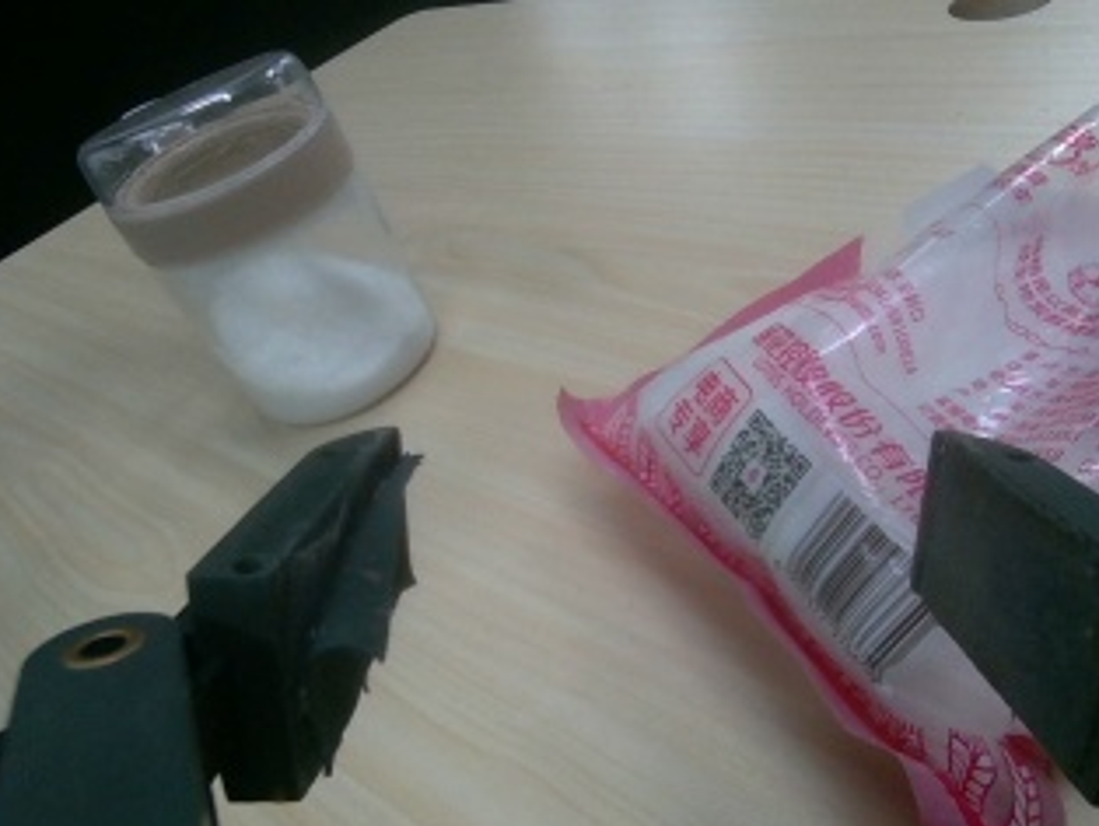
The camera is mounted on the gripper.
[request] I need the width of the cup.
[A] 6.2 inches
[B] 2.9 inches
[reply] B
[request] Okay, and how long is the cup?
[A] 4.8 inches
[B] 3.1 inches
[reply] A
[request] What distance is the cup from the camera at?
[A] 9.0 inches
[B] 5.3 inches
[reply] A
